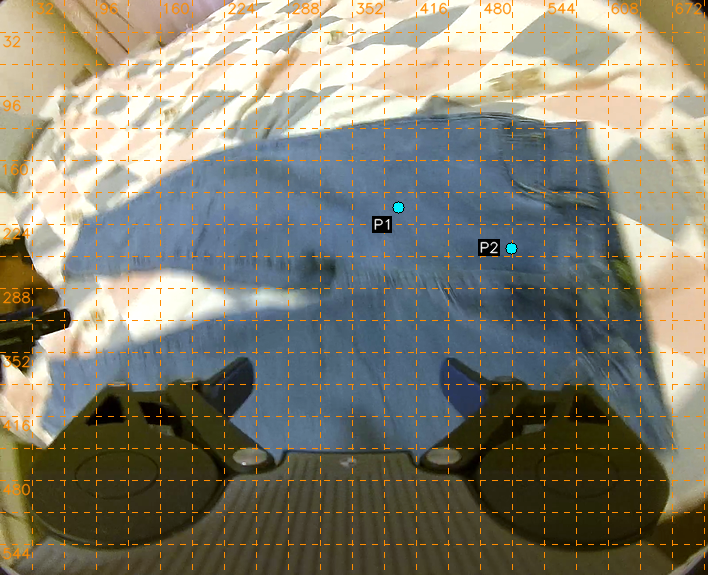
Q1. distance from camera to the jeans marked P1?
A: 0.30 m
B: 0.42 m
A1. A

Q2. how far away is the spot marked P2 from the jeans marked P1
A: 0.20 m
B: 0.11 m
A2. B

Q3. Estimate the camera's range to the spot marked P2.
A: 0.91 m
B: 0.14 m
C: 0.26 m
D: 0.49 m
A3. C

